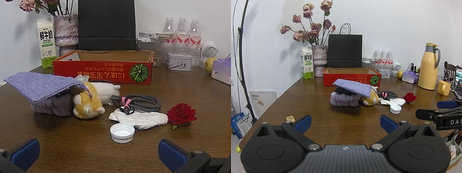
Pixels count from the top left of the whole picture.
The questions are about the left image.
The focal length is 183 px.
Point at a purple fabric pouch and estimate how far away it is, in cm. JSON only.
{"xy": [42, 85], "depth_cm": 29.0}
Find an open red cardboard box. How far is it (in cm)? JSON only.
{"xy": [103, 70], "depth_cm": 56.7}
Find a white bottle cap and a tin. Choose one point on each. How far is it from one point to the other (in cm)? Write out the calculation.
White bottle cap: at (122, 133), depth ≈ 29.3 cm
Tin: at (178, 62), depth ≈ 69.7 cm
Gap across the image ≈ 35.4 cm
Depth gap = 69.7 − 29.3 = 40.4 cm
Total distance = √(gap across the image² + depth gap²) = √(35.4² + 40.4²) = 53.7 cm
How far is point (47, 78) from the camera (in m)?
0.317
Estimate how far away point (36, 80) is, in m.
0.304
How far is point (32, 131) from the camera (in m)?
0.336
